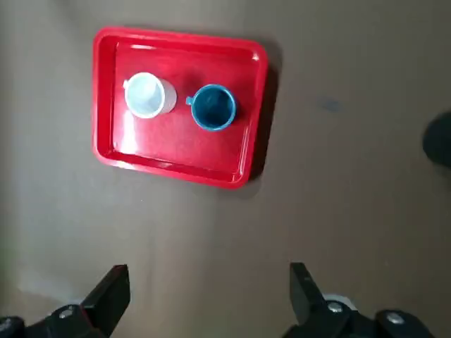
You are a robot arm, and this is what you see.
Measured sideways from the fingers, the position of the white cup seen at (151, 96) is 0.136 meters left.
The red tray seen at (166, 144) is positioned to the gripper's left.
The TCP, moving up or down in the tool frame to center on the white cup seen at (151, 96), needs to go 0.151 meters up.
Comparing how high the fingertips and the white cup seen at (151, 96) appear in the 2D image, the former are lower.
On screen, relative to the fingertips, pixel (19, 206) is higher.
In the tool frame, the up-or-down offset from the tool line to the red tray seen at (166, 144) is 0.059 meters up.
